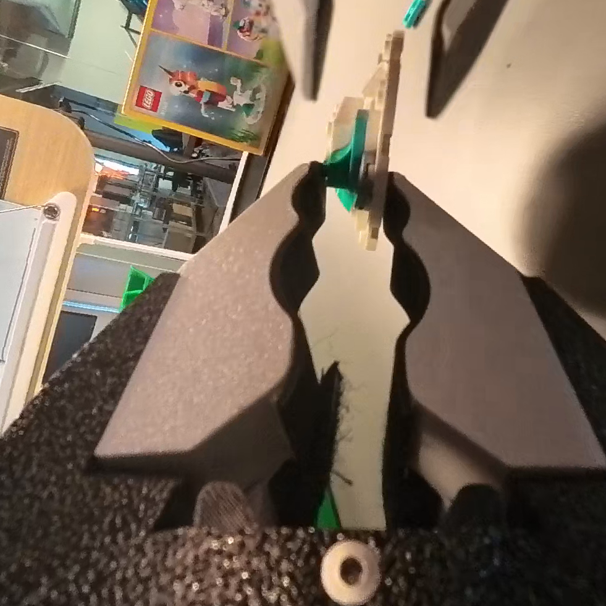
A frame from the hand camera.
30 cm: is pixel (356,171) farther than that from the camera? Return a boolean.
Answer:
false
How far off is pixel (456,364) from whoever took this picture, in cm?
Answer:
7.8
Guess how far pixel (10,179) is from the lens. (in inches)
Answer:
16.2
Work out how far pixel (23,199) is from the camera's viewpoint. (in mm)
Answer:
415
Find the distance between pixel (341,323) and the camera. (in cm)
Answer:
26.0
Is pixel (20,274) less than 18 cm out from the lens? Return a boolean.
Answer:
false
